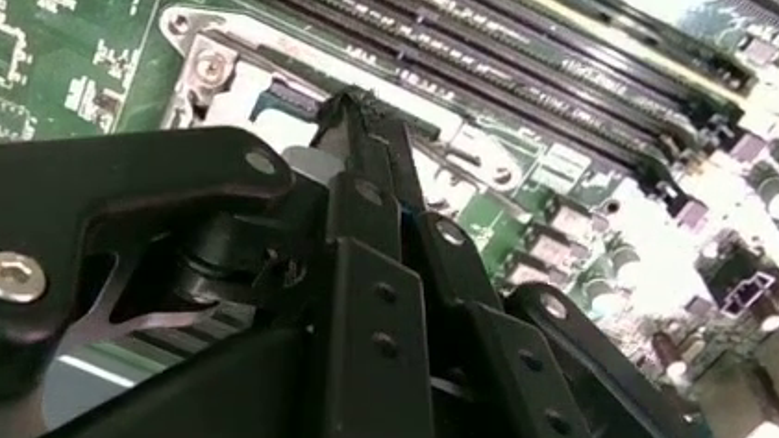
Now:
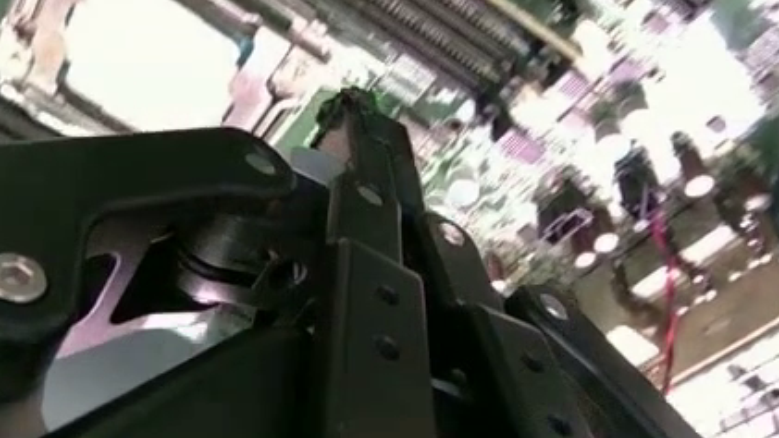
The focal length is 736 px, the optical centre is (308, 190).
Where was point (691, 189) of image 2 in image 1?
out of view
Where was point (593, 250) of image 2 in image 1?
[778, 313]
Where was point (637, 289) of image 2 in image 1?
out of view
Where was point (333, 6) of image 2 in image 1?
[482, 108]
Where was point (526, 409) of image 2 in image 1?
on the gripper
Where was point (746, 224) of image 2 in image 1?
out of view
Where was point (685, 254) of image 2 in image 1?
out of view
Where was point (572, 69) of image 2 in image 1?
[748, 131]
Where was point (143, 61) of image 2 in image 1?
hidden
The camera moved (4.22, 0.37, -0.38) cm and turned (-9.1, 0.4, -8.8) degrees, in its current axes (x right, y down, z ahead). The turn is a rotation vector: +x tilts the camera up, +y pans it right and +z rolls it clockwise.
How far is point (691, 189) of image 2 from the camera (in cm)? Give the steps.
Match in image 1: out of view, so can't triangulate
Depth by eye ≈ 19.1 cm
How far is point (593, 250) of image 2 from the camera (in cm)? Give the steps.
Match in image 1: (778, 313)
Lens distortion: small
With the camera's turn undone = (778, 313) rotated by (9.1, -0.4, 8.8) degrees = (746, 263)
Parallax in x = 746 - 593 = 153 px
Pixels from centre = 746 - 308 = 438 px
Depth = (focal length × move right - pixels from centre × move ahead) / parallax = (736 × 4.22 - 438 × (-0.38)) / 153 = (3105.92 - (-166.44)) / 153 = 3272.36 / 153 = 21.4 cm
